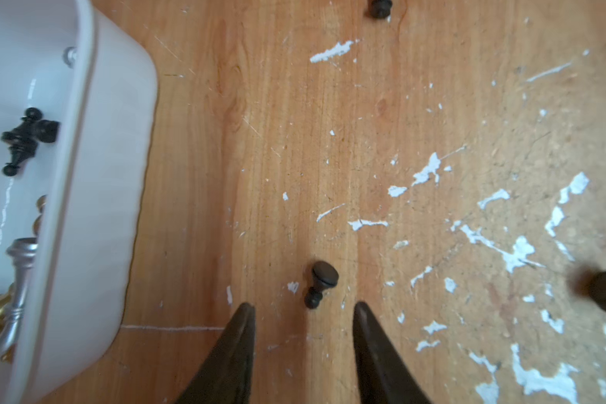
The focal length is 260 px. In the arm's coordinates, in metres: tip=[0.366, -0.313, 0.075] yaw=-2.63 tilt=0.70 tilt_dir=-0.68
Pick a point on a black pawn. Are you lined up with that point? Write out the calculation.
Black pawn: pixel (324, 274)
Going straight down, the gripper lands at: (326, 284)
Offset right in the image ≈ -0.001 m
Offset up in the image ≈ 0.005 m
Image right, in the arm's axes = (cos(yaw), sin(yaw)) = (cos(-2.63), sin(-2.63)) = (-0.872, -0.490)
Image up, in the arm's axes = (-sin(yaw), cos(yaw)) = (0.490, -0.872)
Move = offset right × image right + offset up × image up = -0.001 × (-0.872, -0.490) + 0.005 × (0.490, -0.872) = (0.003, -0.004) m
Target = tip + move = (0.366, -0.313) + (0.003, -0.004) = (0.369, -0.317) m
Length of the move = √(0.003² + (-0.004)²) = 0.005 m
Lined up (within 0.02 m)? 0.005 < 0.02, so yes
